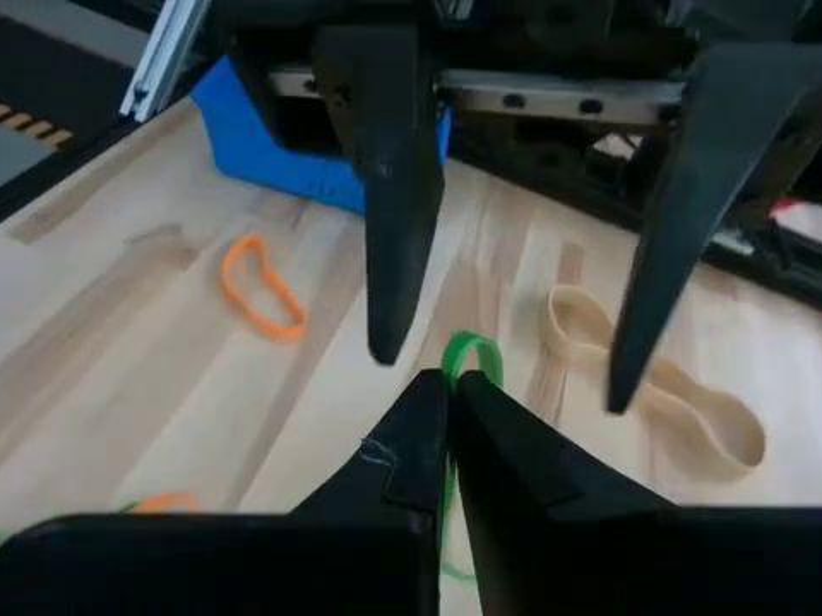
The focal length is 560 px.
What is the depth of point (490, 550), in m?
0.078
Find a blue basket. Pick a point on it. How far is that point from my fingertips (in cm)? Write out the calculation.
Where the fingertips would meet: at (459, 398), depth ≈ 10.9 cm
Blue basket: at (314, 177), depth ≈ 35.4 cm
Forward = object depth - fingertip depth = 35.4 - 10.9 = 24.5 cm
Right of the fingertips ≈ -6.8 cm
Down from the fingertips ≈ -9.9 cm
Distance = √(forward² + right² + down²) = √(24.5² + (-6.8)² + (-9.9)²) = 27.3 cm
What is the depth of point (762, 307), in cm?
42.4
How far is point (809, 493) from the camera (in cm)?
31.4
